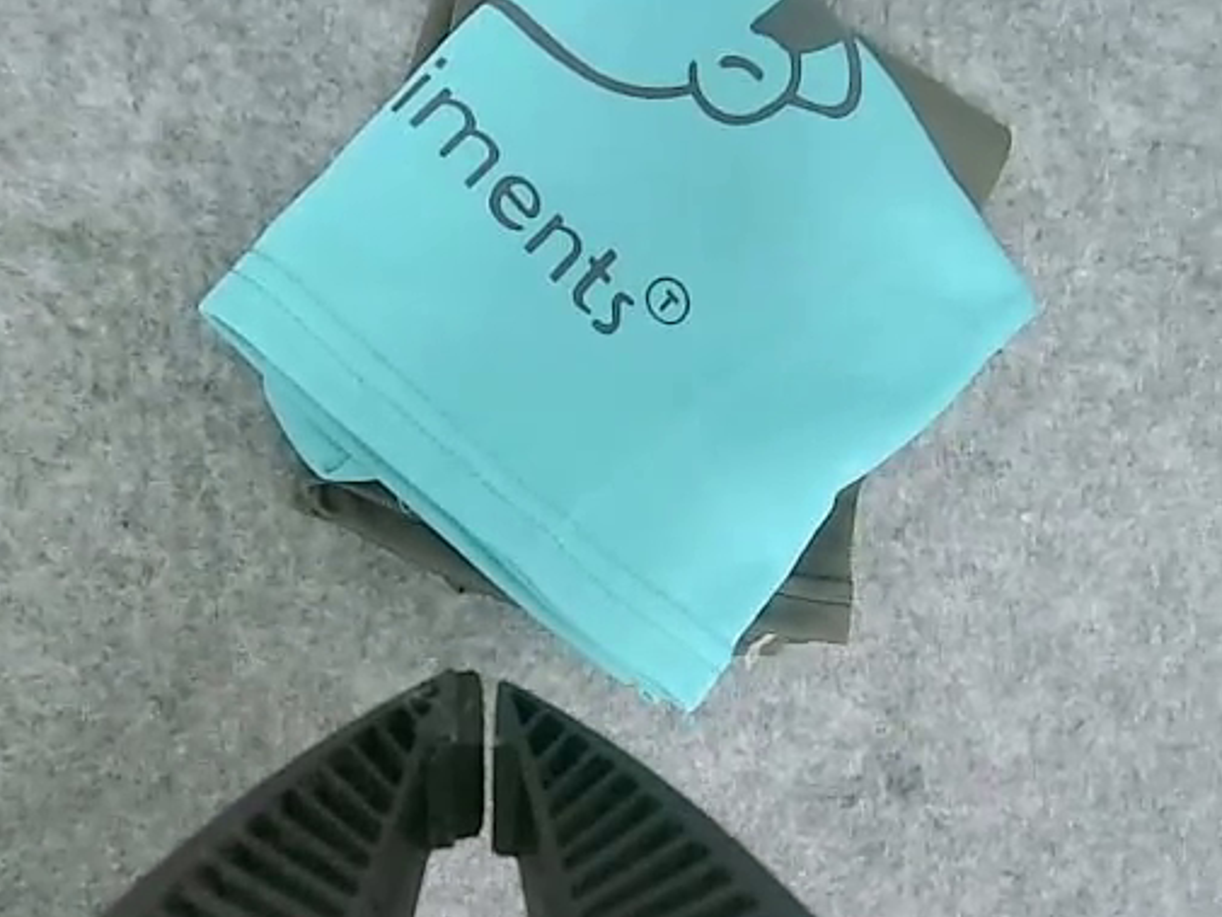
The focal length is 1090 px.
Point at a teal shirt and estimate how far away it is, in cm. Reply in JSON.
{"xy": [659, 359], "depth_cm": 26.1}
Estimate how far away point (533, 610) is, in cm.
24.9
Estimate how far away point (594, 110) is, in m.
0.26
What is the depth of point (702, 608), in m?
0.25
